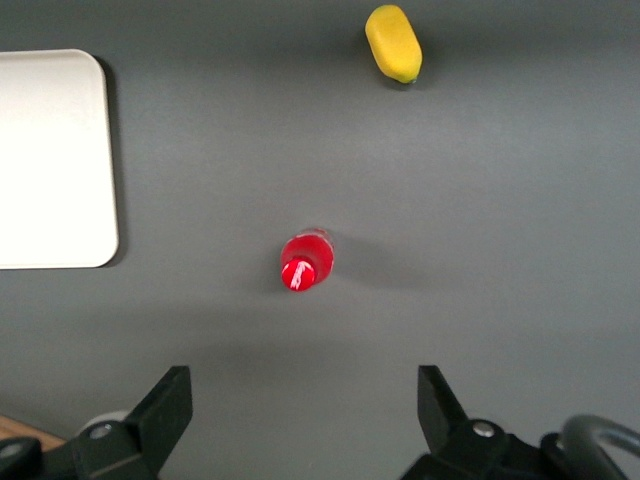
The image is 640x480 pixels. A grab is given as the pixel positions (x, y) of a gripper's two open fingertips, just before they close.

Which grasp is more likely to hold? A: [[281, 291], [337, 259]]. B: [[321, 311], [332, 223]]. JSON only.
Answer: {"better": "A", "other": "slips"}

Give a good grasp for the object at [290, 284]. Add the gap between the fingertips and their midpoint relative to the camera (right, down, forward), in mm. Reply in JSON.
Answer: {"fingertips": [[304, 237], [306, 296]], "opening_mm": 51, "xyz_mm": [-16, 23, 328]}

